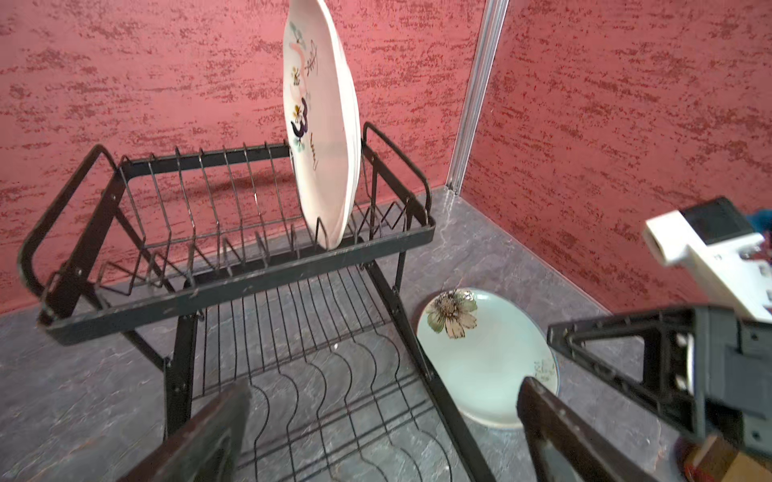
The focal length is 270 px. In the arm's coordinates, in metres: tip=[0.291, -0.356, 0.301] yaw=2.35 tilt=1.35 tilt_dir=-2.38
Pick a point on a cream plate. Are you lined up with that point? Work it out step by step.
Cream plate: pixel (497, 352)
Going straight down, the gripper lands: below the image
Error right in the image ~ 0.196 m
Error up in the image ~ 0.176 m
Image right, in the arm's axes = (cos(yaw), sin(yaw)) = (cos(2.35), sin(2.35)) = (-0.703, 0.711)
Image up, in the arm's axes = (-sin(yaw), cos(yaw)) = (-0.711, -0.703)
Move = error right * image right + error up * image up = 0.196 * (-0.703, 0.711) + 0.176 * (-0.711, -0.703) = (-0.263, 0.016) m
New position = tip + move = (0.291, -0.356) + (-0.263, 0.016) = (0.028, -0.340) m
Distance to move = sqrt((-0.263)**2 + 0.016**2) = 0.263 m
Lined up (within 0.02 m)? 0.263 >= 0.02, so no
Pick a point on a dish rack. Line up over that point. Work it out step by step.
Dish rack: pixel (290, 315)
Going straight down, the gripper lands: below the image
Error right in the image ~ -0.122 m
Error up in the image ~ 0.220 m
Image right, in the arm's axes = (cos(yaw), sin(yaw)) = (cos(2.35), sin(2.35)) = (-0.703, 0.711)
Image up, in the arm's axes = (-sin(yaw), cos(yaw)) = (-0.711, -0.703)
Move = error right * image right + error up * image up = -0.122 * (-0.703, 0.711) + 0.220 * (-0.711, -0.703) = (-0.071, -0.241) m
New position = tip + move = (0.291, -0.356) + (-0.071, -0.241) = (0.220, -0.597) m
Distance to move = sqrt((-0.071)**2 + (-0.241)**2) = 0.251 m
Lined up already (within 0.02 m)? 0.251 >= 0.02, so no
